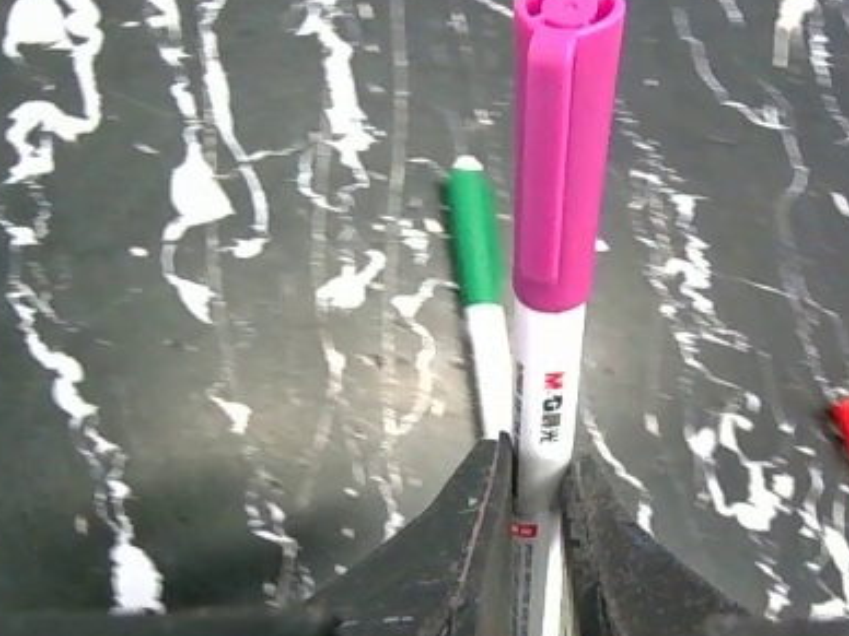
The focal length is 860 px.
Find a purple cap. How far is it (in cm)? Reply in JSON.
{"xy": [570, 16], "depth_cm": 9.3}
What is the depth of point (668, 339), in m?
0.284
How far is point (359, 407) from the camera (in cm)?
24.7
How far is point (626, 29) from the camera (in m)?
0.295
